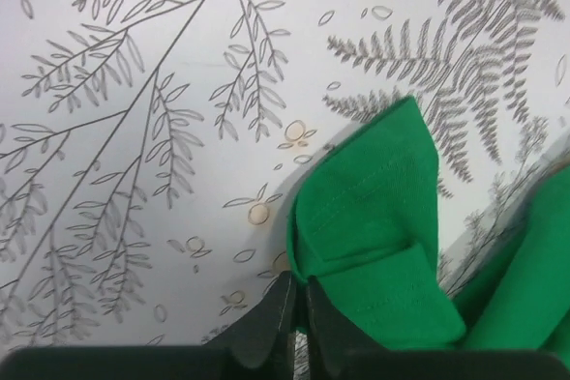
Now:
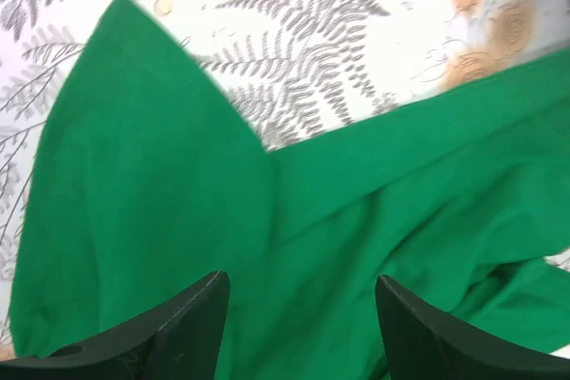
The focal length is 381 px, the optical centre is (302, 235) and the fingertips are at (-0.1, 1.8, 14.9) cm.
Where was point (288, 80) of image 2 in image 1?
[441, 91]
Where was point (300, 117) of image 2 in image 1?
[445, 140]
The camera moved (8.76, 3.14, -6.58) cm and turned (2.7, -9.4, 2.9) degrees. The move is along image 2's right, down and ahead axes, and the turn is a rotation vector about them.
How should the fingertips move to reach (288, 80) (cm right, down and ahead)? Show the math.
In image 1: (441, 91)
Lens distortion: small
With the camera's turn undone = (441, 91) rotated by (-2.7, 9.4, -2.9) degrees = (506, 92)
Parallax in x = 506 - 288 = 218 px
Pixels from centre = 506 - 302 = 204 px
Depth = (focal length · move right - pixels from centre · move ahead) / parallax = (381 · 8.76 - 204 · (-6.58)) / 218 = (3337.56 - (-1342.32)) / 218 = 4679.88 / 218 = 21.5 cm
Right of the camera = (x - centre x) · depth / focal length = (288 - 302) · 21.5 / 381 = -0.8 cm
Down from the camera = (y - centre y) · depth / focal length = (80 - 235) · 21.5 / 381 = -8.7 cm
From the fingertips = (right, down, depth) - fingertips = (-0.8, -8.7, 21.5) - (-0.1, 1.8, 14.9) = (-0.7, -10.5, 6.6) cm
If I closed now, would that point be between the fingertips? no
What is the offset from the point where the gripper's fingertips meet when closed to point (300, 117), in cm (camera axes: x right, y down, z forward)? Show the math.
In image 1: (445, 140)
Lens distortion: small
With the camera's turn undone = (445, 140) rotated by (-2.7, 9.4, -2.9) degrees = (514, 143)
Parallax in x = 514 - 300 = 214 px
Pixels from centre = 514 - 302 = 212 px
Depth = (focal length · move right - pixels from centre · move ahead) / parallax = (381 · 8.76 - 212 · (-6.58)) / 214 = (3337.56 - (-1394.96)) / 214 = 4732.52 / 214 = 22.1 cm
Right of the camera = (x - centre x) · depth / focal length = (300 - 302) · 22.1 / 381 = -0.1 cm
Down from the camera = (y - centre y) · depth / focal length = (117 - 235) · 22.1 / 381 = -6.8 cm
From the fingertips = (right, down, depth) - fingertips = (-0.1, -6.8, 22.1) - (-0.1, 1.8, 14.9) = (0.0, -8.6, 7.2) cm
If I closed now, would that point be between the fingertips? no
